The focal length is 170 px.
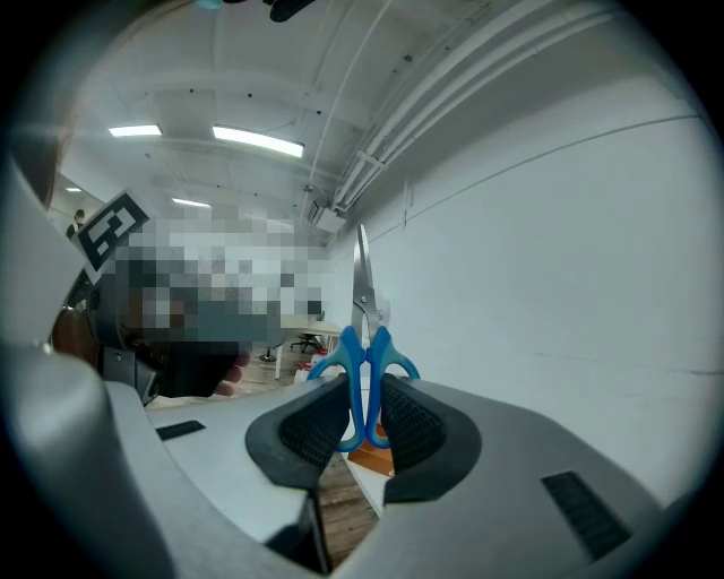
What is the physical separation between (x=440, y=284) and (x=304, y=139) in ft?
10.170

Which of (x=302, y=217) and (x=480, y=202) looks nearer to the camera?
(x=480, y=202)

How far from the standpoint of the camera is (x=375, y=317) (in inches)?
4.70

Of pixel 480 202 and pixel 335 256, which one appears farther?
pixel 335 256

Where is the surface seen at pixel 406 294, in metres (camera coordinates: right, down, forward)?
(0.397, 0.037, 1.561)

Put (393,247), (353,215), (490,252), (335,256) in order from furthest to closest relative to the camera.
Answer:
(335,256), (353,215), (393,247), (490,252)

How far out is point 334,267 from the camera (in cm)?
428.7

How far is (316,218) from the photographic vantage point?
3.671 m

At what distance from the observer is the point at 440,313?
1.161m

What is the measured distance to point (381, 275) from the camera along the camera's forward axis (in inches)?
81.15

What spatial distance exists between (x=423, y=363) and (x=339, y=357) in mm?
1287

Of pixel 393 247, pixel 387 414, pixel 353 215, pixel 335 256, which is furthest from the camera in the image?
pixel 335 256

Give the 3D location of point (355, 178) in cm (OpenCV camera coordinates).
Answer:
(-11.2, -154.9, 210.2)

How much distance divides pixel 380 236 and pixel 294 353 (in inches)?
111.77

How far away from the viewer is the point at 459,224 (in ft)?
3.710

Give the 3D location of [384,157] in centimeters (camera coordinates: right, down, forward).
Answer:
(22.4, -148.2, 161.8)

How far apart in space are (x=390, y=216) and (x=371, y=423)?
7.616ft

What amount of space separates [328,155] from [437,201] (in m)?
2.332

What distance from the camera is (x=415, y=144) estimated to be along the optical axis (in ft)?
6.129

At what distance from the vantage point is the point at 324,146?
2.330m

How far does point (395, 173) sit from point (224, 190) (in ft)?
14.616

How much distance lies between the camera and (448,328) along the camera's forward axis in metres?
1.071
